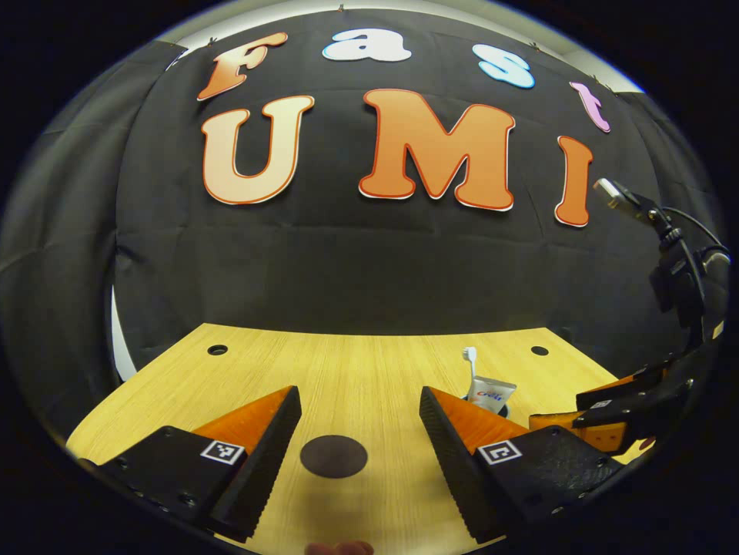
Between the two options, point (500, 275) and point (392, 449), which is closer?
point (392, 449)

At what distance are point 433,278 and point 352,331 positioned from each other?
27.6cm

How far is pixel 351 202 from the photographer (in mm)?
559

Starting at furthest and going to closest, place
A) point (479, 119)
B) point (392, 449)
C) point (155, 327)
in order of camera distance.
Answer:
point (155, 327), point (479, 119), point (392, 449)

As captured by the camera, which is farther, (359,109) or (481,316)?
(481,316)

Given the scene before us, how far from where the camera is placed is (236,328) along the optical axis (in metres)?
0.682

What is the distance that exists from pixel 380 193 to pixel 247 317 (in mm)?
548

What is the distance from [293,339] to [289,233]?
1.105ft

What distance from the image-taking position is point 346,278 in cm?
62.2

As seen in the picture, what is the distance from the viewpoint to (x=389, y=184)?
1.763ft

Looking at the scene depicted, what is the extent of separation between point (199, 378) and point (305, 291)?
0.380m

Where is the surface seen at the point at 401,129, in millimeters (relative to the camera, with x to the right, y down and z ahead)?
(80, -403, 484)

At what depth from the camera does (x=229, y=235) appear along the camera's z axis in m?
0.585

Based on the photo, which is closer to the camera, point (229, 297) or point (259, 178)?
point (259, 178)

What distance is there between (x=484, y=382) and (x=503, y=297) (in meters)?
0.489

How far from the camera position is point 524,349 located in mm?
582

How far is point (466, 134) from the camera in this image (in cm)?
48.1

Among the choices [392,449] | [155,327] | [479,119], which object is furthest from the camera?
[155,327]

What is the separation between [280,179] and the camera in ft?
1.770

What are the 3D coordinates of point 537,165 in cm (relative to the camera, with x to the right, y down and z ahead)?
(47.9, -36.0, 50.0)

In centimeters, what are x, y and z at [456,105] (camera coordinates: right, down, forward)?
(23.6, -51.6, 46.1)

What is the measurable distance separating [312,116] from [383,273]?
506 mm

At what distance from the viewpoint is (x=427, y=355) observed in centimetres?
59.7
